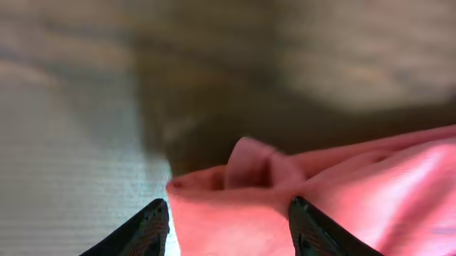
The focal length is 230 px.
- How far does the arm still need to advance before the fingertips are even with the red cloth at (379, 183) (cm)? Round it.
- Roughly 2 centimeters.
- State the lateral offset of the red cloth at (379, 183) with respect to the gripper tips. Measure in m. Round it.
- Right by 0.08 meters.
